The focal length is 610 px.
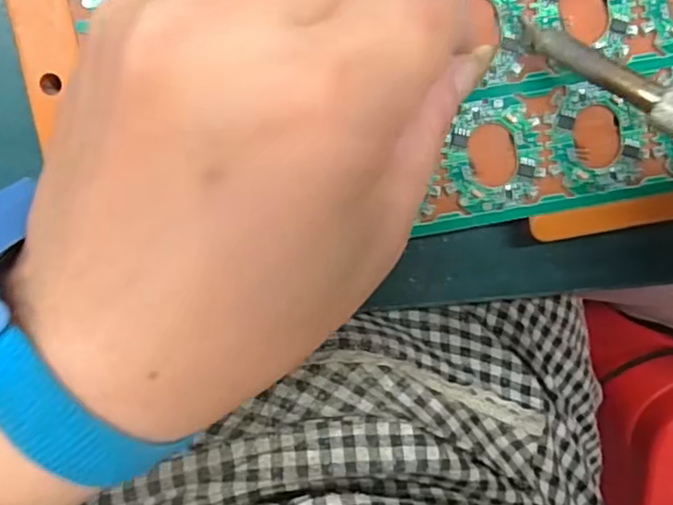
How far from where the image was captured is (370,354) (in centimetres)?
27.4

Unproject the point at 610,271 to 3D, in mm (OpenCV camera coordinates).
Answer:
(97, 6, 216)

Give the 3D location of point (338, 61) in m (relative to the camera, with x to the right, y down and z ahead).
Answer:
(0.001, -0.030, 0.094)

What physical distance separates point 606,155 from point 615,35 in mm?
37

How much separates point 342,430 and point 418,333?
7.4 centimetres

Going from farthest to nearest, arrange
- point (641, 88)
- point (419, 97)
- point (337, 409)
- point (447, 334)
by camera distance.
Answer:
point (447, 334) → point (337, 409) → point (641, 88) → point (419, 97)

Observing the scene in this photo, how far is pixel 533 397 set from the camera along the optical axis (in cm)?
30.5

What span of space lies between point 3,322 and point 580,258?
17.5cm

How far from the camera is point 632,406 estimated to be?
1.899 feet

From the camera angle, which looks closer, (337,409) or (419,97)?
(419,97)

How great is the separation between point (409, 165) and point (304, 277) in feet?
0.143

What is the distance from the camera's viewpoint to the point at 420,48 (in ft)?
0.347

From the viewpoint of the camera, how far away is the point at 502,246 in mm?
212

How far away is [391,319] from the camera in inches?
12.45

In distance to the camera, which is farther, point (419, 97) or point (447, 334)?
point (447, 334)

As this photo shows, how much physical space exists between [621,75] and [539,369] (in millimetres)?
190

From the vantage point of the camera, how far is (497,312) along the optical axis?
0.314 m

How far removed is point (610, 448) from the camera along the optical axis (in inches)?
23.36

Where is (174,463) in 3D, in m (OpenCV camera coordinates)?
(-0.063, 0.082, 0.252)

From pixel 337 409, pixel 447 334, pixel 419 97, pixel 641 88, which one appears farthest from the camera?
pixel 447 334

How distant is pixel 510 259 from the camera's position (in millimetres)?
214

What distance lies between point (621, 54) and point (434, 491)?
0.610ft
